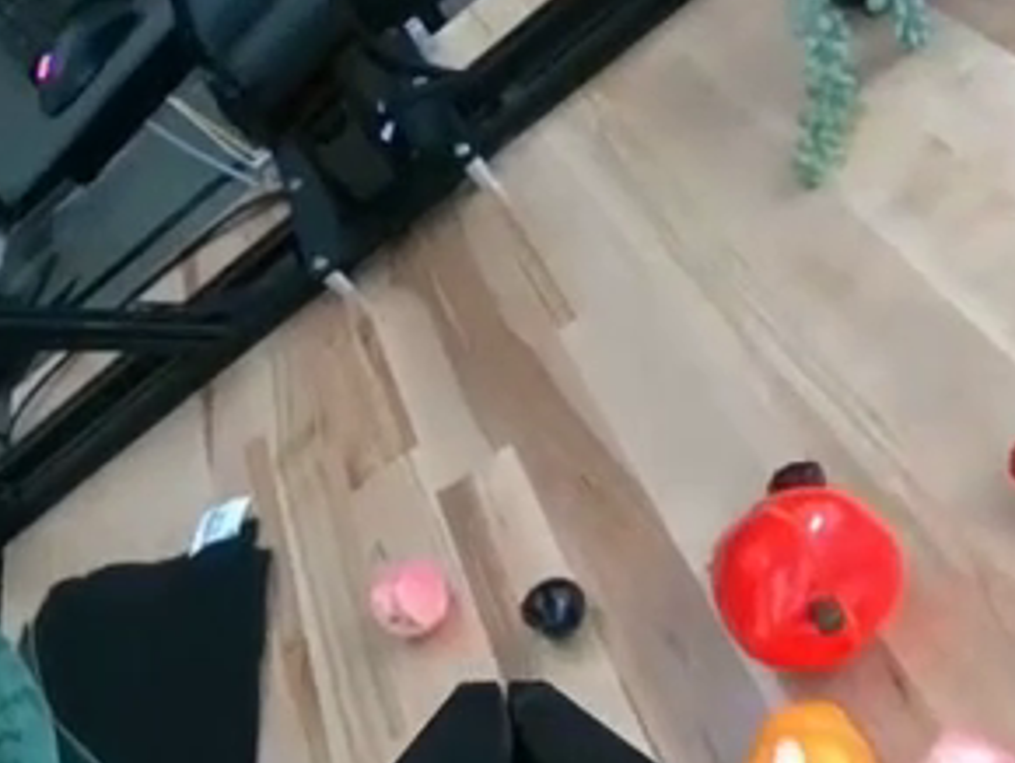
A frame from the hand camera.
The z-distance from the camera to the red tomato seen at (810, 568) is 36.0 centimeters.
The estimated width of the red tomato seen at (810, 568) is 5.7 centimeters.
